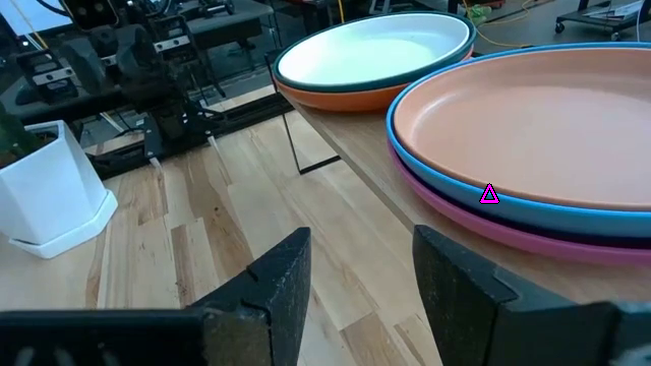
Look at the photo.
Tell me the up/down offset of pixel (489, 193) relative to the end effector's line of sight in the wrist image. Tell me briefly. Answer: That's 0.006 meters up, gripper frame.
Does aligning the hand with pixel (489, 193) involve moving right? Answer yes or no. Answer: yes
